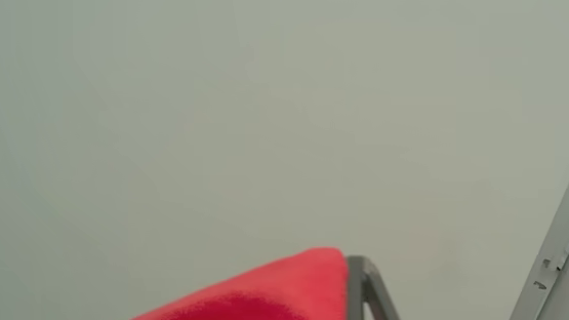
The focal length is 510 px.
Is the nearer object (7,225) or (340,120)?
(340,120)

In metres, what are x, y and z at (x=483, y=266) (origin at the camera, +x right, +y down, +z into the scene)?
(0.249, 0.132, 0.601)

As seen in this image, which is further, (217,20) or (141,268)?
(141,268)

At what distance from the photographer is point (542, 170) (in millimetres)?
577

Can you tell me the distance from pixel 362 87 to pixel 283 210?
173mm

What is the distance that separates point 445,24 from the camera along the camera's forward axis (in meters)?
0.56

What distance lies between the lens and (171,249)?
2.094 ft

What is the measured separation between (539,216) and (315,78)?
1.042ft

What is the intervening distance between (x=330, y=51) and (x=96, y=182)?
1.055 ft

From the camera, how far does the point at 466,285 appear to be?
23.90 inches

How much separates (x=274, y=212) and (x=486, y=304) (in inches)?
11.63

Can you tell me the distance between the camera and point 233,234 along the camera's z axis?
0.63 m

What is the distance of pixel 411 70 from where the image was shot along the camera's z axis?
572 mm

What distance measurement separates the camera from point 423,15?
56.0 cm

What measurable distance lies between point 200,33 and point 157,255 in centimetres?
27.5

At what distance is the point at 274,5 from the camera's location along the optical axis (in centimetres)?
57.2

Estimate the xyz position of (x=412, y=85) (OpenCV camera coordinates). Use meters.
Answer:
(0.146, -0.083, 0.575)

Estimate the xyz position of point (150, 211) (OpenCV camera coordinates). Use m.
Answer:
(-0.165, 0.065, 0.632)

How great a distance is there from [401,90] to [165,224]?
327 mm

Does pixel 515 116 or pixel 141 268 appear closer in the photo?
pixel 515 116

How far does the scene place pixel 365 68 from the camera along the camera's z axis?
57.7 cm
